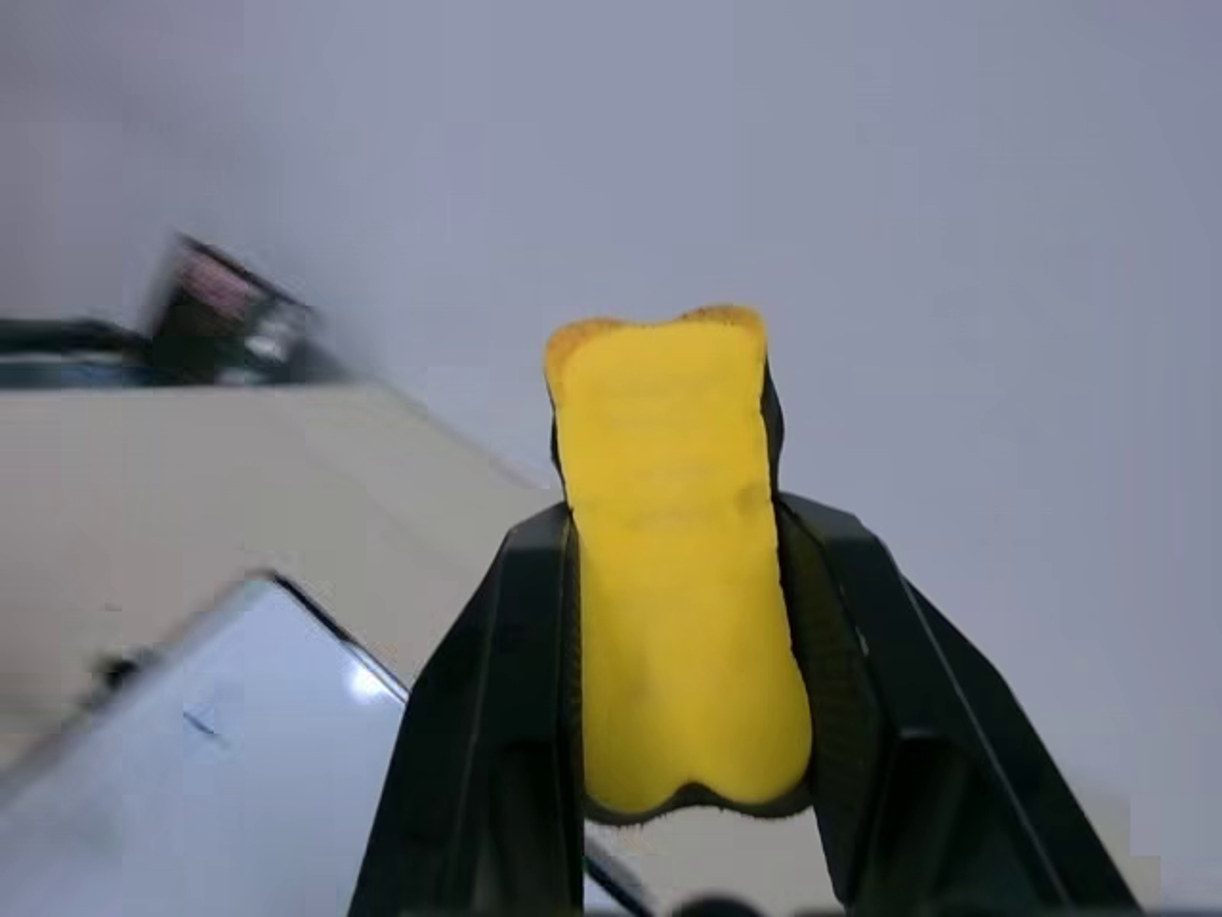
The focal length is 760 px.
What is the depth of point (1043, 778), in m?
0.060
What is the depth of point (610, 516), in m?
0.089
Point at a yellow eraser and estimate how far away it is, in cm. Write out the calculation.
Pixel: (678, 575)
Edge pixels: (657, 323), (702, 791)
Size in pixels = √((702 - 657)² + (791 - 323)²) = 470 px
Actual size ≈ 5.7 cm
Depth = focal length · actual size / size in pixels = 760 · 5.7 / 470 = 9.2 cm
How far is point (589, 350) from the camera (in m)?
0.099
